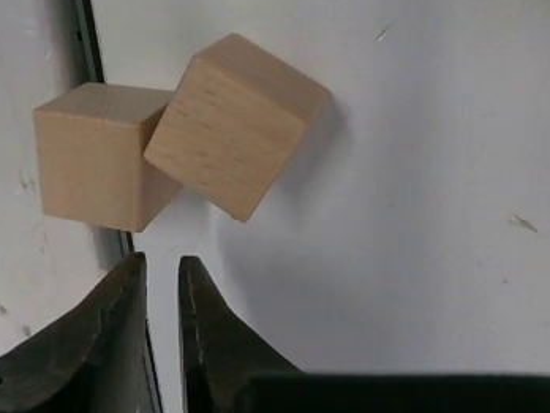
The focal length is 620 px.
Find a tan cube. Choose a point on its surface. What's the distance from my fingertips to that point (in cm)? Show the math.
Where the fingertips would meet: at (161, 268), depth ≈ 14.9 cm
Tan cube: at (242, 108), depth ≈ 13.6 cm
Ahead = object depth − fingertip depth = 13.6 − 14.9 = -1.3 cm
Right of the fingertips ≈ 1.8 cm
Down from the fingertips ≈ -3.6 cm
Distance = √(ahead² + right² + down²) = √((-1.3)² + 1.8² + (-3.6)²) = 4.2 cm
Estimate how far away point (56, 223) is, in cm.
19.9
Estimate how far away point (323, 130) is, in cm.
16.1
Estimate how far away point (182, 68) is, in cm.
16.9
